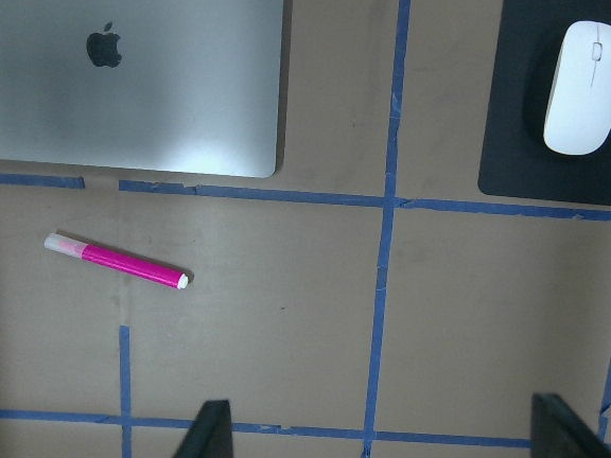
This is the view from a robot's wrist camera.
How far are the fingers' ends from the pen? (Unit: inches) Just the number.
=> 14.6
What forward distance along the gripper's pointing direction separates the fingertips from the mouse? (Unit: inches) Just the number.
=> 10.6
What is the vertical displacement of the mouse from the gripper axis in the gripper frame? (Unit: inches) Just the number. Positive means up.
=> 6.1
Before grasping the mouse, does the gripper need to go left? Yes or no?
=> No
